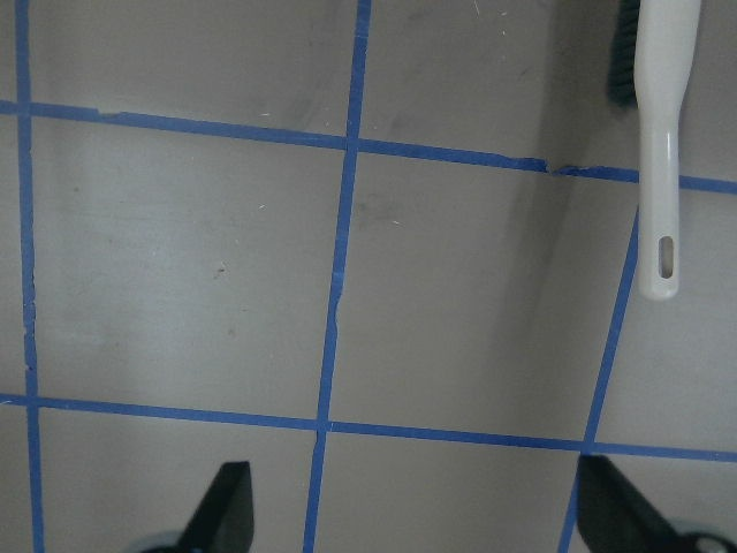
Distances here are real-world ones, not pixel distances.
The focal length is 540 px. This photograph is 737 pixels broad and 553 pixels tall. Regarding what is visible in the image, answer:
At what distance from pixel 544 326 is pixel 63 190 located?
1.308 ft

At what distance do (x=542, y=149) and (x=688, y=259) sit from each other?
0.512ft

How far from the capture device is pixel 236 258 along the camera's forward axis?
1.401ft

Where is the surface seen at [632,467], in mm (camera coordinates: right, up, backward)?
(240, -173, -487)

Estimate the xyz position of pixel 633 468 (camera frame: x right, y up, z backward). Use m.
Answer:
(0.242, -0.174, -0.488)

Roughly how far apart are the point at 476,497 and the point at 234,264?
0.302 meters

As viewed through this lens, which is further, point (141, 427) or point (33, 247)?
point (141, 427)

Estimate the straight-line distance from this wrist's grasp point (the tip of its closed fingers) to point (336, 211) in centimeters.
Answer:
28.5

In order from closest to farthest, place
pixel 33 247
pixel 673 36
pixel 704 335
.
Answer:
pixel 673 36 < pixel 33 247 < pixel 704 335

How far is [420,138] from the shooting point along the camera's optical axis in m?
0.409

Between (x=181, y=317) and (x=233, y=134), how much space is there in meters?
0.154

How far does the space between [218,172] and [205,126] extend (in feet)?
0.114

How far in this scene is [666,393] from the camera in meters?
0.470

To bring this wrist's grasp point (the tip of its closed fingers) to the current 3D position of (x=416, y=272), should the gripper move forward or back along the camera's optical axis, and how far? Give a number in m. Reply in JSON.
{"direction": "forward", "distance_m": 0.275}

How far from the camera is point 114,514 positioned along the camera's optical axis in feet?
1.582

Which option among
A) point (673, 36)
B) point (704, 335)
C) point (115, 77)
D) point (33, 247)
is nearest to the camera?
point (673, 36)

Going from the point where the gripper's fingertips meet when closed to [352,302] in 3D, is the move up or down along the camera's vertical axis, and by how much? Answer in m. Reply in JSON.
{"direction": "up", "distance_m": 0.038}

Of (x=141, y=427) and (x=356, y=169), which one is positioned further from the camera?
(x=141, y=427)

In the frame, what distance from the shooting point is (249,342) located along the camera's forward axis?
44.5 cm

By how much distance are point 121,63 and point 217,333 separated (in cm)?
21.6

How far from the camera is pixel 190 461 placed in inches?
18.54

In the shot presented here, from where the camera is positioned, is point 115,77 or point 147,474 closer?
point 115,77

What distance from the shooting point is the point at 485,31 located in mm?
392

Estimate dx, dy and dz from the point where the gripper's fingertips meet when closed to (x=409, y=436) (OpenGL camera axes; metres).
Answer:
(0.023, -0.081, -0.311)

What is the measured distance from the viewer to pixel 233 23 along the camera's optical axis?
38.5cm

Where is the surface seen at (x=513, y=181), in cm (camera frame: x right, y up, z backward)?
(11.2, 7.6, -42.0)

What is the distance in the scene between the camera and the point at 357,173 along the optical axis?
0.414m
